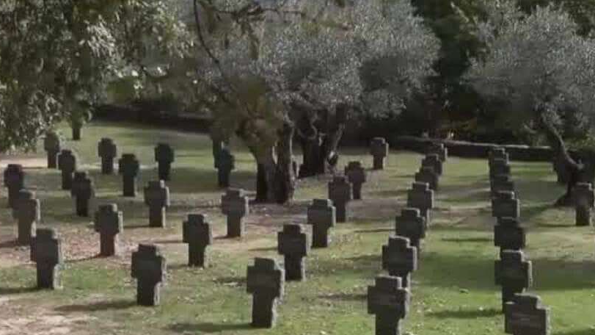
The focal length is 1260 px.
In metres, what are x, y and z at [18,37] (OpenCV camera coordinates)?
(-2.34, -1.09, 10.88)

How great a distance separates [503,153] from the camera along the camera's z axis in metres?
29.4

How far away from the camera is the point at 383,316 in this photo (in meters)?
13.2

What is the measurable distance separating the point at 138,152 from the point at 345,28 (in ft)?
103

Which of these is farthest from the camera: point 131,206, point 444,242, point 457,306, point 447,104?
point 447,104

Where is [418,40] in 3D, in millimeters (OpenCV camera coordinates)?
(3001, -3162, 31070)

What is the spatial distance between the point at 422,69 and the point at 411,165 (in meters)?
2.96

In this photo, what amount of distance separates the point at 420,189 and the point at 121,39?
41.1 ft

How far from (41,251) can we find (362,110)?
14.9 metres

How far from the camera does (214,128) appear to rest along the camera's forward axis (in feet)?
18.3

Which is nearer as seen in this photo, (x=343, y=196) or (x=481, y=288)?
(x=481, y=288)

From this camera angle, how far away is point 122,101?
5.56 metres

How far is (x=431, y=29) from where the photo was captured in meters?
36.6

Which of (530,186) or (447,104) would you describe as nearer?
(530,186)

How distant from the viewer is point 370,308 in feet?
44.5

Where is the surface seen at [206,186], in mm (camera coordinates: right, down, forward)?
(-2029, 417, 28726)

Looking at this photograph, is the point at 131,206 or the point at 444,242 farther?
the point at 131,206

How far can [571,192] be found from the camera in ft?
83.2

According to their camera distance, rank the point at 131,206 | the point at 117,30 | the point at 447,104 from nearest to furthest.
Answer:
the point at 117,30 < the point at 131,206 < the point at 447,104

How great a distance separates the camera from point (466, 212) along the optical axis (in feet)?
80.0

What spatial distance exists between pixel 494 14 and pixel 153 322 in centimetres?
1956

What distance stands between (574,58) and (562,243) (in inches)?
247

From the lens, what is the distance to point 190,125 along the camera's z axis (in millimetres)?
41504
